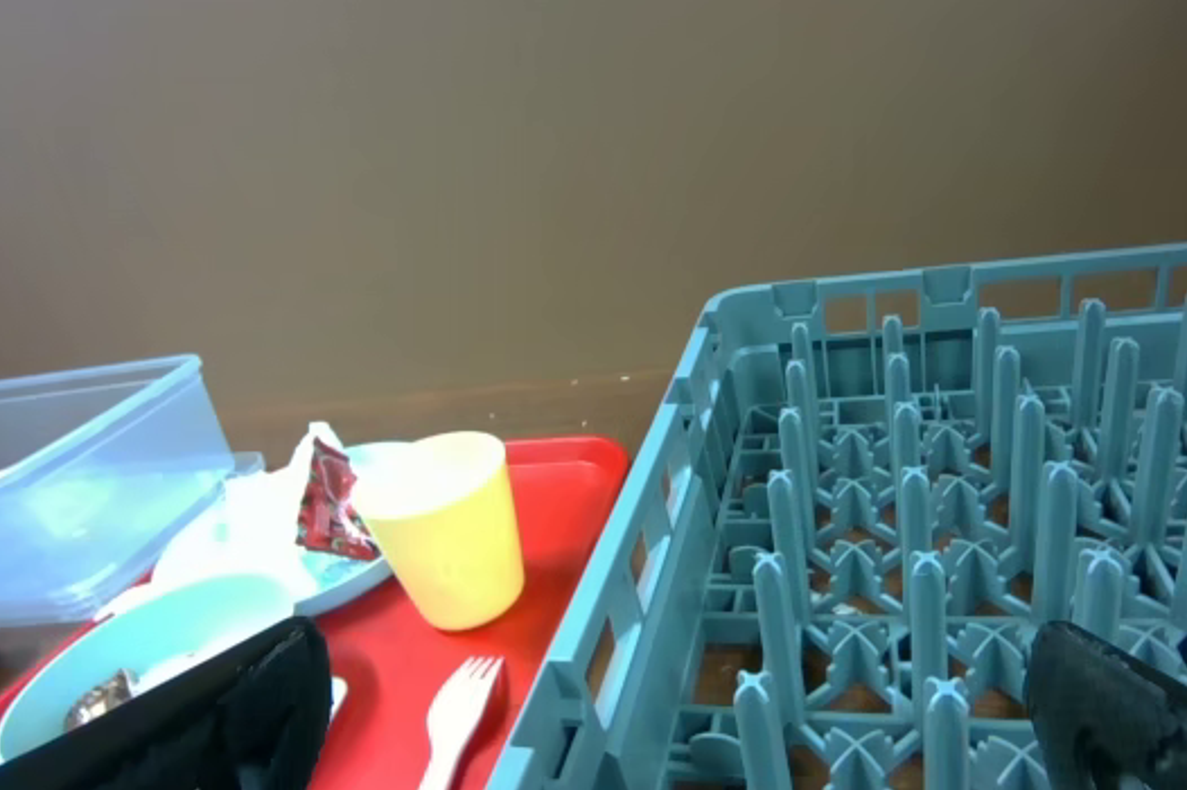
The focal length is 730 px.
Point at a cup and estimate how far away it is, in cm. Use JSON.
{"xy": [452, 524], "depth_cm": 34.3}
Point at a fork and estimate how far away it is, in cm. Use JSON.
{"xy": [454, 709], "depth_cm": 32.1}
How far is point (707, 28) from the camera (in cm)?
52.8
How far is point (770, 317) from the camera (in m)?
0.49
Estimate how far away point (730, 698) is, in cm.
31.5
